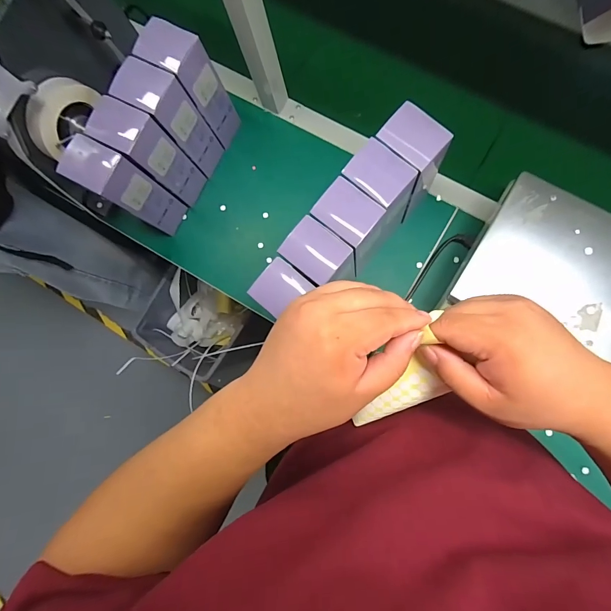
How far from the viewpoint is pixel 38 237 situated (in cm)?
75.4

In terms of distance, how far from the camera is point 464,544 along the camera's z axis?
210 millimetres

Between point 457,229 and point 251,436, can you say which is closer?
point 251,436

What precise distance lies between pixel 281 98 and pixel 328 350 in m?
0.62

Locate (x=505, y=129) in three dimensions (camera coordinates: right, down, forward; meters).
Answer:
(0.377, -0.328, 0.652)

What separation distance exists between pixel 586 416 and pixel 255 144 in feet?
2.22

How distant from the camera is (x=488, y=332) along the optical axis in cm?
21.8

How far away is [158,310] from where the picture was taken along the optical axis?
1015 mm

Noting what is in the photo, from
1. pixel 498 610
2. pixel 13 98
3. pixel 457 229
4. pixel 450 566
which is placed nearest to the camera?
pixel 498 610

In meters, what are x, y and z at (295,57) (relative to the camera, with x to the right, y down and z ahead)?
(-0.017, -0.512, 0.753)

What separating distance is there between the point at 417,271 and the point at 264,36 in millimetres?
443

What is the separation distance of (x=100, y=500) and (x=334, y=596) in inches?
8.05

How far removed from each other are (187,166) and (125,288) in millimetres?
551

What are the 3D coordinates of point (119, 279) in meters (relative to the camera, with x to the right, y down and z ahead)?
(-0.505, -0.070, 1.012)

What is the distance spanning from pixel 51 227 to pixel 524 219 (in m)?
0.89

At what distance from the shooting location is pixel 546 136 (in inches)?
25.62

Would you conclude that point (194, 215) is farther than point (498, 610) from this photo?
Yes

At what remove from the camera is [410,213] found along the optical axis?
2.073 ft

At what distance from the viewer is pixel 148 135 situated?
0.54 m

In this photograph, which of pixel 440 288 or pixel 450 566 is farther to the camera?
pixel 440 288

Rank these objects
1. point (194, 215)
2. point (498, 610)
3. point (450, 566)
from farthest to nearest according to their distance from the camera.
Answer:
1. point (194, 215)
2. point (450, 566)
3. point (498, 610)

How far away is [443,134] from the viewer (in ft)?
1.51

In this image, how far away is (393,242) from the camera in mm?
631
